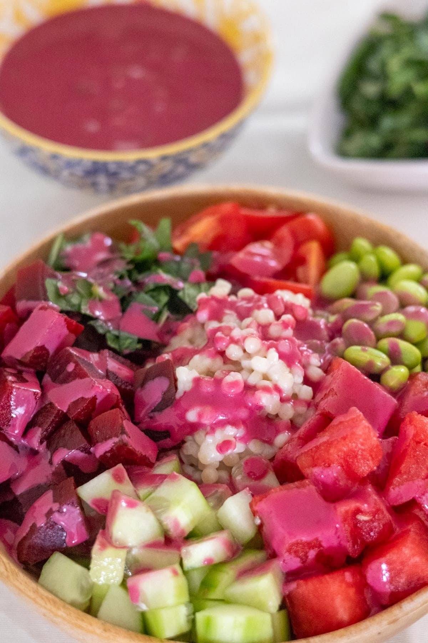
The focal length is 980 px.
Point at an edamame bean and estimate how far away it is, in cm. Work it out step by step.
Position in the image: (367, 359)
Opposite edges: (344, 352), (388, 366)
Size in pixels = sqrt((388 - 344)**2 + (366 - 352)**2) = 46 px
Actual size ~ 1.6 cm
Distance from the camera = focal length * actual size / size in pixels = 980 * 1.6 / 46 = 34.1 cm
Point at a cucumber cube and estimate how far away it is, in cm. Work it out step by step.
Position in the image: (178, 505)
Opposite edges: (168, 475), (187, 533)
Size in pixels = sqrt((187 - 168)**2 + (533 - 475)**2) = 61 px
Actual size ~ 1.9 cm
Distance from the camera = focal length * actual size / size in pixels = 980 * 1.9 / 61 = 30.5 cm
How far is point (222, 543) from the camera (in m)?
0.30
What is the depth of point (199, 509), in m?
0.30
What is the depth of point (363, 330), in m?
0.35
